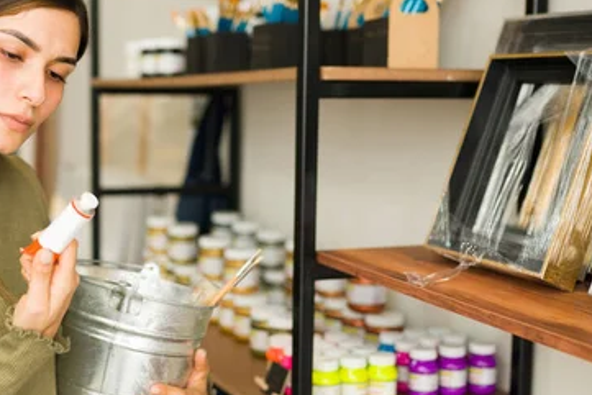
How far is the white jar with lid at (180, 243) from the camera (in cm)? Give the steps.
Endpoints: (183, 222), (183, 264)
Real size ≈ 11.5 cm
Size in the image = 264 − 222 = 42 px
Focal length ≈ 950 px
Distance = focal length × real size ÷ size in the image = 950 × 11.5 ÷ 42 = 260.1 cm
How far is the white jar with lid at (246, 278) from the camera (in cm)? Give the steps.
Endpoints: (243, 249), (243, 293)
Real size ≈ 11.0 cm
Size in the image = 293 − 249 = 44 px
Distance = focal length × real size ÷ size in the image = 950 × 11.0 ÷ 44 = 237.5 cm
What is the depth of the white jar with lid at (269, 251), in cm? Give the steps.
Endpoints: (269, 229), (269, 268)
Real size ≈ 9.9 cm
Size in the image = 268 − 229 = 39 px
Distance = focal length × real size ÷ size in the image = 950 × 9.9 ÷ 39 = 241.2 cm
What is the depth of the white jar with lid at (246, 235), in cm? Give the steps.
Endpoints: (244, 219), (244, 248)
Real size ≈ 7.5 cm
Size in the image = 248 − 219 = 29 px
Distance = focal length × real size ÷ size in the image = 950 × 7.5 ÷ 29 = 245.7 cm
